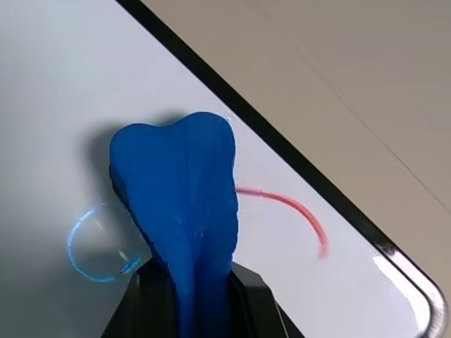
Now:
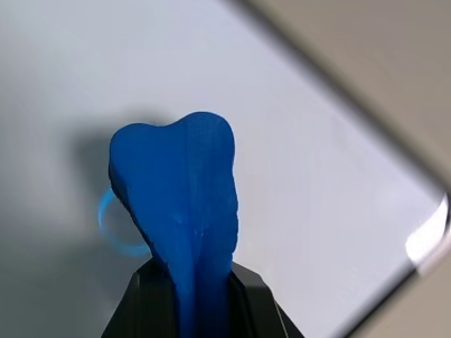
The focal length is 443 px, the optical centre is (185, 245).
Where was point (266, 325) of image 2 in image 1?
on the gripper
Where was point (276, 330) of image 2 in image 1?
on the gripper
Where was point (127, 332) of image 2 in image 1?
on the gripper
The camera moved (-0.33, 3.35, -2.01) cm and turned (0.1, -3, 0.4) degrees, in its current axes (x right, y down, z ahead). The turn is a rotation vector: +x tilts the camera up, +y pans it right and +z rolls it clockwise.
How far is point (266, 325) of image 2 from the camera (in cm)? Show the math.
Match in image 1: it moves with the camera, so can't triangulate
Depth: about 9.8 cm
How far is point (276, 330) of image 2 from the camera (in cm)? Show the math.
Match in image 1: it moves with the camera, so can't triangulate
Depth: about 9.6 cm
